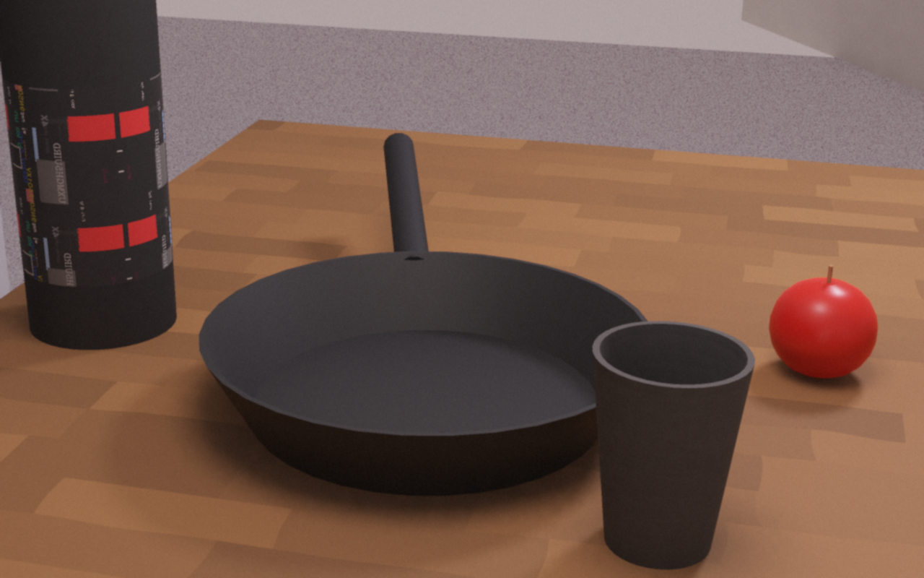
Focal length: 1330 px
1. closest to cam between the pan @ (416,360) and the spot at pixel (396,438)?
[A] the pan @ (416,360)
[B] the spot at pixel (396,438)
[B] the spot at pixel (396,438)
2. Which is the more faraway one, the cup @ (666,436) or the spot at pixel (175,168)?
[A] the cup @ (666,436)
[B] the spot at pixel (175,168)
[B] the spot at pixel (175,168)
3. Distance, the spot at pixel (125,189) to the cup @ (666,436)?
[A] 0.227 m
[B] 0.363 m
[B] 0.363 m
